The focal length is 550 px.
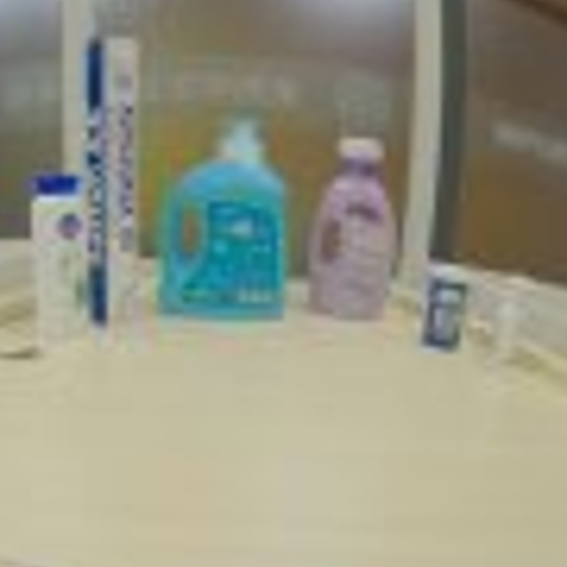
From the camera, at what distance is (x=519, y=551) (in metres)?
0.337

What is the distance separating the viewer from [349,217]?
809mm

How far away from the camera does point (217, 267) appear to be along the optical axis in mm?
760

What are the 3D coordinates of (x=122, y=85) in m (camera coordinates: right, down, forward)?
(-0.186, -0.265, 0.655)

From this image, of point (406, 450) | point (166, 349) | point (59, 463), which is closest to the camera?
point (59, 463)

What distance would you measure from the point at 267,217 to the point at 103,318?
26.0cm

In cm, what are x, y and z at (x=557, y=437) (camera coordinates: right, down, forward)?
(30.4, 14.1, 53.2)

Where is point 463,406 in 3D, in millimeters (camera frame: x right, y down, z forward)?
(199, 122, 574)

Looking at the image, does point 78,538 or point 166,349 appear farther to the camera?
point 166,349

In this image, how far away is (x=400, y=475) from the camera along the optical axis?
1.379ft

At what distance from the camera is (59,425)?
1.436ft

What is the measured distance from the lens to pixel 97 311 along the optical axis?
28.06 inches

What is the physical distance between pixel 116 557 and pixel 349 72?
1.030 meters

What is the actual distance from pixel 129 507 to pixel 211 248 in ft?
1.513

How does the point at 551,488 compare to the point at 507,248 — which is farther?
the point at 507,248

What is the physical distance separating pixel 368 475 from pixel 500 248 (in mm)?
931

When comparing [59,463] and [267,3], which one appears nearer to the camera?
[59,463]

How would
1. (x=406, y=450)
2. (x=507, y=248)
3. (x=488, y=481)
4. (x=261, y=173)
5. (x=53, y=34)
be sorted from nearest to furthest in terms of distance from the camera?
(x=488, y=481) → (x=406, y=450) → (x=261, y=173) → (x=53, y=34) → (x=507, y=248)

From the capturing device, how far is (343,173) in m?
0.818

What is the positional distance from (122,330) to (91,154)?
0.236 meters

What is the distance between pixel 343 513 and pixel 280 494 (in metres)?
0.048

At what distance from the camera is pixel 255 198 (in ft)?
2.454

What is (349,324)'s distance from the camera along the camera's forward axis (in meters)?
0.820
